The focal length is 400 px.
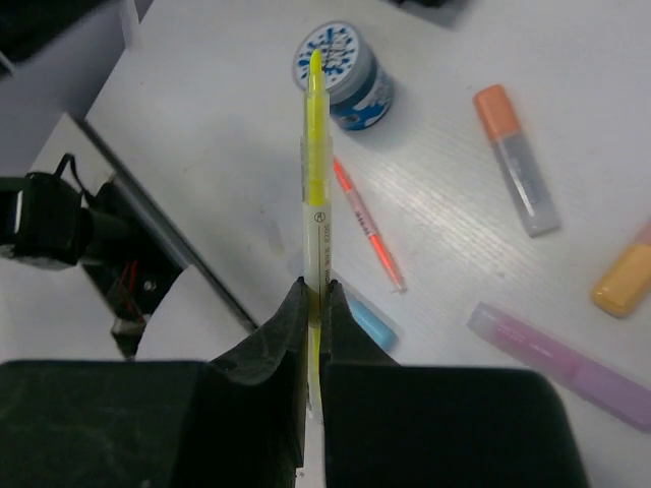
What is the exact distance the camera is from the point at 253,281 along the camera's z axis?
396mm

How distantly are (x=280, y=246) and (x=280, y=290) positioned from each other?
42 millimetres

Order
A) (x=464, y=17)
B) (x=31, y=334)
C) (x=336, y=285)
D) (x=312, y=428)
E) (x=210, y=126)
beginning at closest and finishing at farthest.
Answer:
(x=312, y=428)
(x=336, y=285)
(x=464, y=17)
(x=210, y=126)
(x=31, y=334)

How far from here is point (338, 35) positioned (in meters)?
0.315

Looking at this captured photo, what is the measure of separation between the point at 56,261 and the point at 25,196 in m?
0.068

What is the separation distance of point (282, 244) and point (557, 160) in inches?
9.57

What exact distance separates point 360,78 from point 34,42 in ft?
0.687

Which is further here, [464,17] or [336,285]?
[464,17]

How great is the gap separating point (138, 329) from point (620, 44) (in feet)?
1.732

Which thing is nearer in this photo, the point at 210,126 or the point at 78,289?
the point at 210,126

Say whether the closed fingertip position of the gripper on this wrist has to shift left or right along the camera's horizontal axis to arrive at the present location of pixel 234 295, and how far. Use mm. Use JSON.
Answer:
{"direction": "left", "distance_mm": 95}

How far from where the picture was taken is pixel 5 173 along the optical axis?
24.34 inches

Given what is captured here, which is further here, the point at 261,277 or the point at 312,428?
the point at 261,277

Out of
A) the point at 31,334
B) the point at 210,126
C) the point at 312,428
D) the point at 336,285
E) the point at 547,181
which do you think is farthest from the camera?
the point at 31,334

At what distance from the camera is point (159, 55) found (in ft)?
1.791

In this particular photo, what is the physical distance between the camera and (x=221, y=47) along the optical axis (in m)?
0.487

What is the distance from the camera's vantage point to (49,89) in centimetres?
59.2

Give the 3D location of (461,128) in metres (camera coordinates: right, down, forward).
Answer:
(0.104, -0.092, 0.325)

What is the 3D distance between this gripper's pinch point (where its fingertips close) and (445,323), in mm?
183

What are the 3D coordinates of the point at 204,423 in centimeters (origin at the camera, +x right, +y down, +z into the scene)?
(-1.2, 1.7, 3.8)

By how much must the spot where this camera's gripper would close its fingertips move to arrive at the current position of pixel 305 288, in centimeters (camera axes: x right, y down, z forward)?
(-0.4, -0.3, -1.4)

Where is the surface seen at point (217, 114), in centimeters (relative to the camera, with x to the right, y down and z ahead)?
(-13.8, -14.9, 46.7)

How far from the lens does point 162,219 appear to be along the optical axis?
479mm

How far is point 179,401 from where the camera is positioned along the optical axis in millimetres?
32

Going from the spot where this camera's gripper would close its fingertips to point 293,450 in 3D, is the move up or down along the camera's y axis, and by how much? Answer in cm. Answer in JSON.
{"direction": "down", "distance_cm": 2.1}

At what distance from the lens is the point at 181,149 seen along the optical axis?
48.7cm
